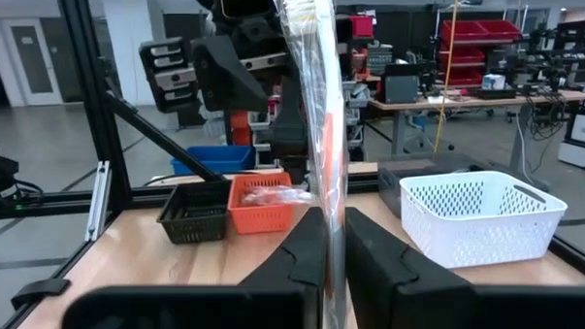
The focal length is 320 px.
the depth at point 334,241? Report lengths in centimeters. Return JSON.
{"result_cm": 9.2}
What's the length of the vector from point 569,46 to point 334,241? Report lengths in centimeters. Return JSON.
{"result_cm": 444.1}
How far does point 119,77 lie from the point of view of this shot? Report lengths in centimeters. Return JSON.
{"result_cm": 482.9}
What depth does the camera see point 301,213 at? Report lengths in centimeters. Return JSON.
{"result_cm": 59.6}
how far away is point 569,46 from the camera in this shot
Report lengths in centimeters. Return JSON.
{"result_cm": 319.7}
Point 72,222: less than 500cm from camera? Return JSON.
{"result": true}
